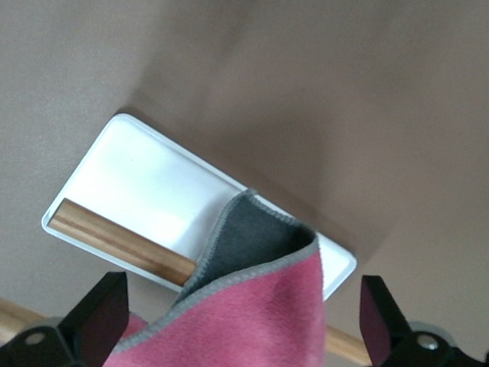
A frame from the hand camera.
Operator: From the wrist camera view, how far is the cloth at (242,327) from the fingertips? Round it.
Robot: 4 cm.
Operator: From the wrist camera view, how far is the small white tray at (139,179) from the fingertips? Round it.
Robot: 15 cm.
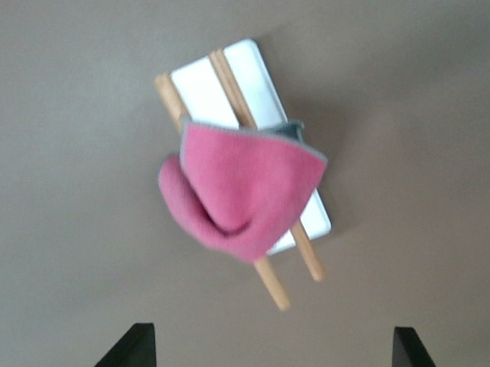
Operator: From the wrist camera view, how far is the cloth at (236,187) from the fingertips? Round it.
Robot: 20 cm.
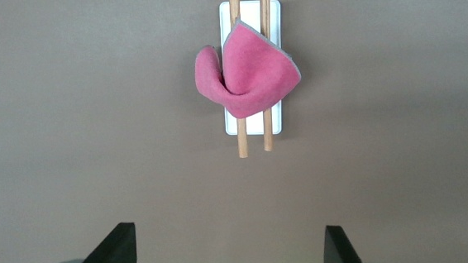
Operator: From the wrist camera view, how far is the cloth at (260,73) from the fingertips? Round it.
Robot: 33 cm.
